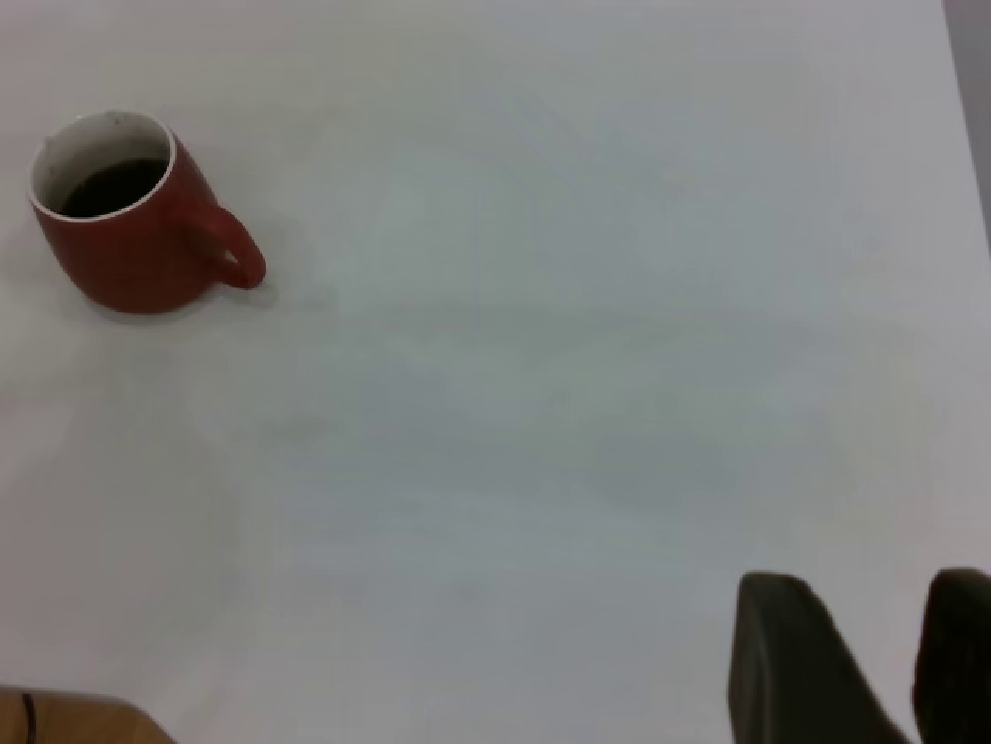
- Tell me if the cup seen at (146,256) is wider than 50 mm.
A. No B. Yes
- B
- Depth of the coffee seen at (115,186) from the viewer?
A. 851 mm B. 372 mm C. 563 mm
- C
